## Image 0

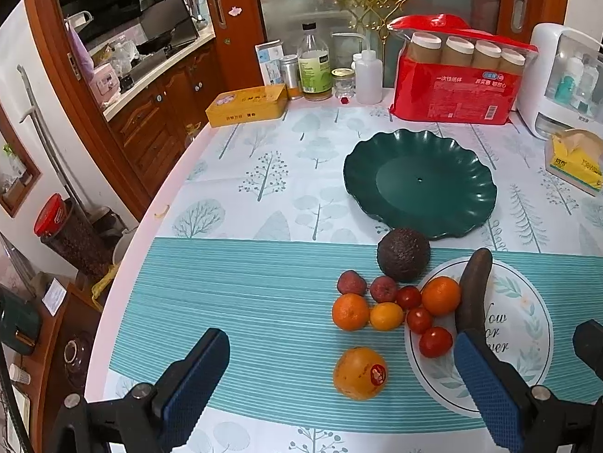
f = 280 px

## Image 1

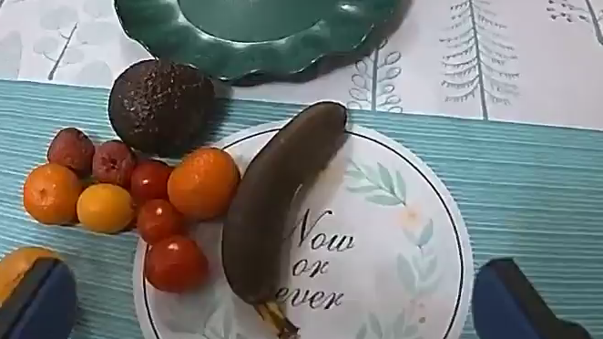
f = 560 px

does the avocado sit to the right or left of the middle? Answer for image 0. right
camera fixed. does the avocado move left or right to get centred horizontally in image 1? right
